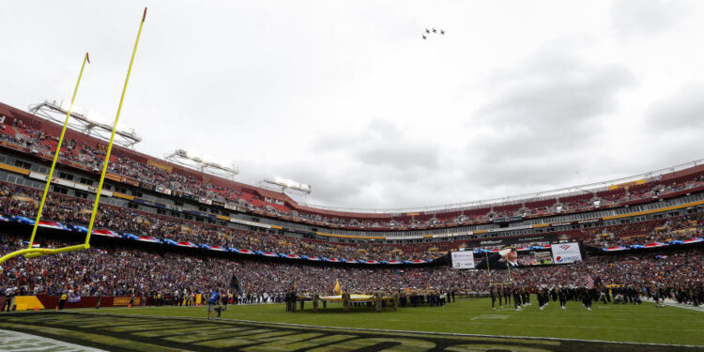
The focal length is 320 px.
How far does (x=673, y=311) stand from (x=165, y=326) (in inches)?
1098

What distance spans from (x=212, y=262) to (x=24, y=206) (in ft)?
72.4

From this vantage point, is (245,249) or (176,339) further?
(245,249)

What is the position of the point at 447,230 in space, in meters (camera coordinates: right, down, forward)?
(22.67, 12.96, 76.31)

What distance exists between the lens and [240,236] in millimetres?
57844

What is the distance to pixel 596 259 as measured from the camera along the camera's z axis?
2130 inches

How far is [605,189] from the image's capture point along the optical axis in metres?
68.6

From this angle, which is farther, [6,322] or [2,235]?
[2,235]

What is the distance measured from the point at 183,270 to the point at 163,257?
3968 mm

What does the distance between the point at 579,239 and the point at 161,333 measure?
6688 centimetres

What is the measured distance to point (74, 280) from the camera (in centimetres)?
2970

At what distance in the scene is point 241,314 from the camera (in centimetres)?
2158

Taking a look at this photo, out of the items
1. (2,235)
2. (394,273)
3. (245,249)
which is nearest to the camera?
(2,235)

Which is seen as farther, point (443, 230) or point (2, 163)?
point (443, 230)

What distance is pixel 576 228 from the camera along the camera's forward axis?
6366cm

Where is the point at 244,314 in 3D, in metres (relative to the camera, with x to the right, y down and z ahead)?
(-7.25, 9.37, 21.62)

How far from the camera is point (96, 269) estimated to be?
107ft

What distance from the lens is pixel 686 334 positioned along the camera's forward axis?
412 inches

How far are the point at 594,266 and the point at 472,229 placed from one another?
24737 mm

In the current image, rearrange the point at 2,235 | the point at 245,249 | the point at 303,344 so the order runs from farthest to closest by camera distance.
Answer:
the point at 245,249
the point at 2,235
the point at 303,344

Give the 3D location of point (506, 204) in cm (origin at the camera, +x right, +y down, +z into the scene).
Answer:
(3747, 683, 7781)

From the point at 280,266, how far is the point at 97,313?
3807cm

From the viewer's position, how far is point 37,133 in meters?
43.5
